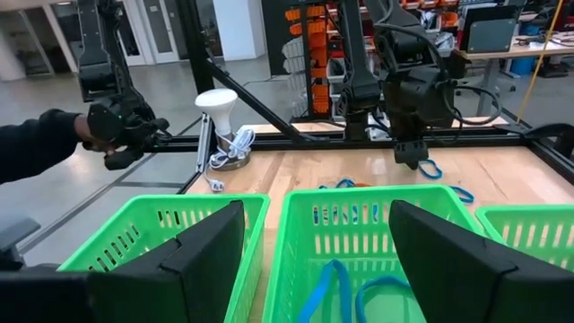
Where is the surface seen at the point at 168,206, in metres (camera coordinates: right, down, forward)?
(-0.094, 0.034, 0.226)

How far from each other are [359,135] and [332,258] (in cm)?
50.8

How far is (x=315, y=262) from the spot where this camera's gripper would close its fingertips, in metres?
0.128

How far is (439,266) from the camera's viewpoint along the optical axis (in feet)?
0.248

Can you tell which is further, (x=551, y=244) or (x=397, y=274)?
(x=397, y=274)

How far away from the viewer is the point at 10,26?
4.563m

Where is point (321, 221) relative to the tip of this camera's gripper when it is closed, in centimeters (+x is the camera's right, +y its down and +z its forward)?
(1.4, 2.5, 10.5)

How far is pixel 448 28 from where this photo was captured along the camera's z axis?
1974 millimetres

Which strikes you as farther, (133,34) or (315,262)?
(133,34)

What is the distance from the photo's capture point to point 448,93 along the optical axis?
428 millimetres

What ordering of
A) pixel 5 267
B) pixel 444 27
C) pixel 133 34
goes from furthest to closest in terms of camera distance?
pixel 133 34 → pixel 444 27 → pixel 5 267

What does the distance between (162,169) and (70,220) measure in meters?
0.784

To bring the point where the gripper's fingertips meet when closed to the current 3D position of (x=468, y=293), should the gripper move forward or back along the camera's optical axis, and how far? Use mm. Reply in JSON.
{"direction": "back", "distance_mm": 44}

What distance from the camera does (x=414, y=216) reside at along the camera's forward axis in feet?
0.289

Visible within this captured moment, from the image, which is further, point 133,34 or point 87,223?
point 133,34

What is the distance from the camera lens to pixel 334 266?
0.218 metres

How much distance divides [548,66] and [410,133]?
4347 mm

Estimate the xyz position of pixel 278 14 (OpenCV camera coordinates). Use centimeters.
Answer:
(-12.6, -190.1, 368.8)

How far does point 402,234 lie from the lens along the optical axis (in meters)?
0.095

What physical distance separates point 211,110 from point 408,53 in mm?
404

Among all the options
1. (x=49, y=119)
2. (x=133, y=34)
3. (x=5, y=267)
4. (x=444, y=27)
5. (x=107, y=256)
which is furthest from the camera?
(x=133, y=34)

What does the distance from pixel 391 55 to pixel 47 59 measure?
20.723ft

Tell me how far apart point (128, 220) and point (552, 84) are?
4.604 meters

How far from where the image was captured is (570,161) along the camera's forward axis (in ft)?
1.721

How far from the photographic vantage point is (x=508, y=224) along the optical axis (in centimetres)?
17.1

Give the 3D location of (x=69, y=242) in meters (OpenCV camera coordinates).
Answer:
(-1.396, 0.509, 1.820)

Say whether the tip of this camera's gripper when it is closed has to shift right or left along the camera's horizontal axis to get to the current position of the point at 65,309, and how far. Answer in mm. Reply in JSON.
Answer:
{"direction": "left", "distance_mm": 38}
